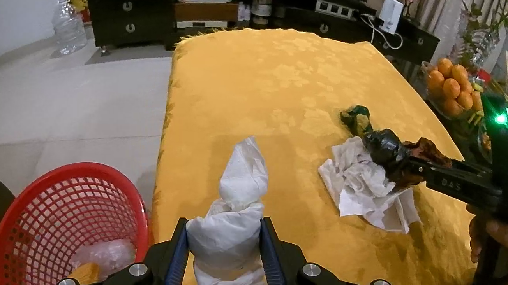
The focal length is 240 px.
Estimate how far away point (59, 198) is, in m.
0.257
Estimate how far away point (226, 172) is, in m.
0.119
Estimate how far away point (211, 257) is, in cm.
10.7
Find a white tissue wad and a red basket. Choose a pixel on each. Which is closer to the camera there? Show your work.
White tissue wad: pixel (234, 215), depth ≈ 10.7 cm
Red basket: pixel (63, 231), depth ≈ 28.1 cm
Comparison: 10.7 < 28.1
Closer: white tissue wad
